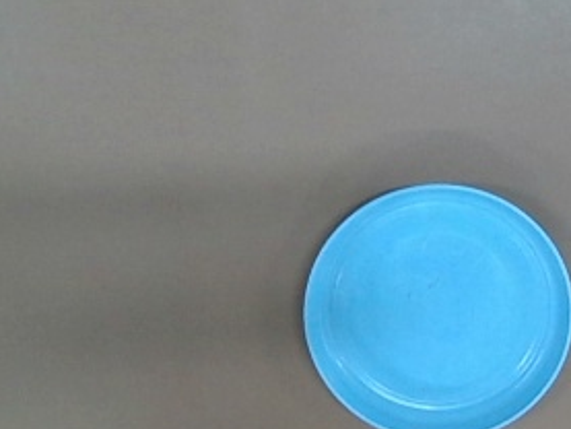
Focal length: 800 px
### With the gripper opened to 8 centimeters, will the blue plate at (x=438, y=314) fit between the fingers? (Y/N)
N.

